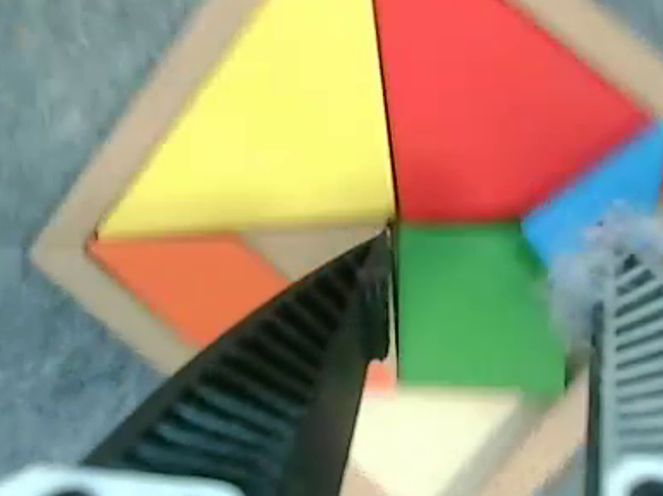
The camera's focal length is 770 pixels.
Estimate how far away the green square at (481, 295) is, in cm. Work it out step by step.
True size ≈ 3.6 cm
Edge pixels: (481, 225), (481, 388)
Size in the image = 388 - 225 = 163 px
Distance = focal length × true size / size in the image = 770 × 3.6 / 163 = 17.0 cm
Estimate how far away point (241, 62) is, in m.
0.169
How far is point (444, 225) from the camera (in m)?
0.167
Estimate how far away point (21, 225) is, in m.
0.189
